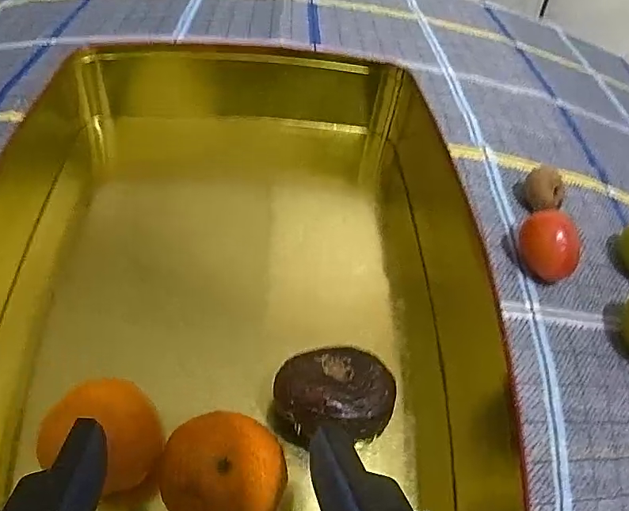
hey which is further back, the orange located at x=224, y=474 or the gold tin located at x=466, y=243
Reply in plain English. In this photo, of the orange located at x=224, y=474 and the gold tin located at x=466, y=243, the more distant one is the gold tin.
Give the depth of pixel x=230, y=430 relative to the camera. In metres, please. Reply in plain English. The distance between the camera and pixel x=230, y=430 comes out to 0.127 meters.
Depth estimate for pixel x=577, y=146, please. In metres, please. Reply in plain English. The z-distance from the camera to pixel x=577, y=146 is 0.322 meters.
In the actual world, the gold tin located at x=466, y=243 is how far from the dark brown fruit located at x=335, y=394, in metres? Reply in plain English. In the real scene, the gold tin located at x=466, y=243 and the dark brown fruit located at x=335, y=394 are separated by 0.074 meters, point to point.
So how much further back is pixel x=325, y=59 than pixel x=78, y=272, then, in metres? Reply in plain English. Along the viewing axis, pixel x=325, y=59 lies beyond pixel x=78, y=272 by 0.053 meters.
